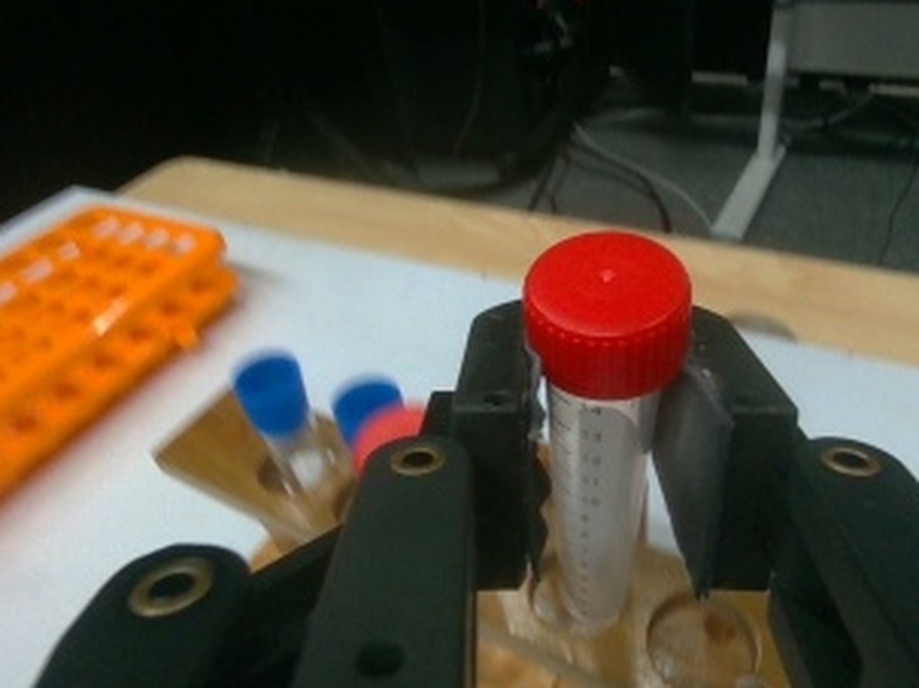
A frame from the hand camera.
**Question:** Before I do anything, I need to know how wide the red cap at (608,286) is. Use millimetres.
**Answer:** 19 millimetres

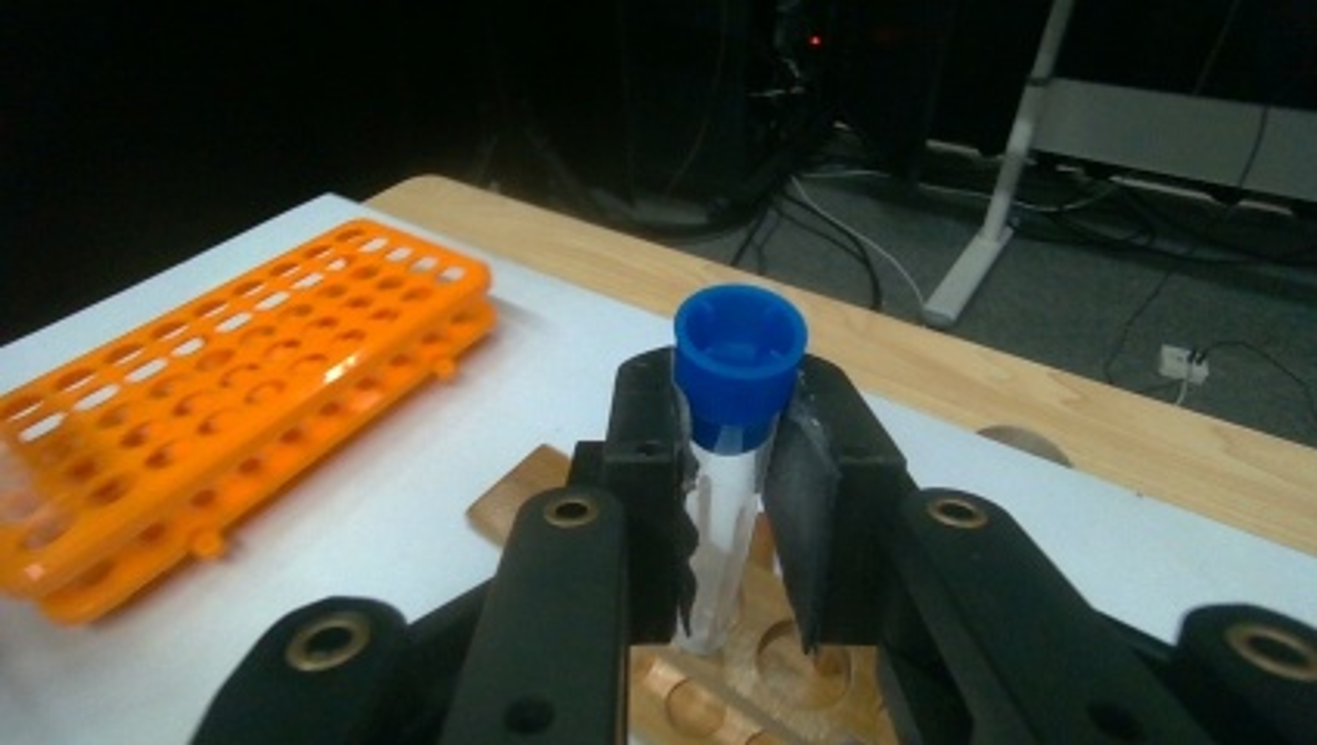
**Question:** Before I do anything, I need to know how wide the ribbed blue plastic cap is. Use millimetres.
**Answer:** 13 millimetres

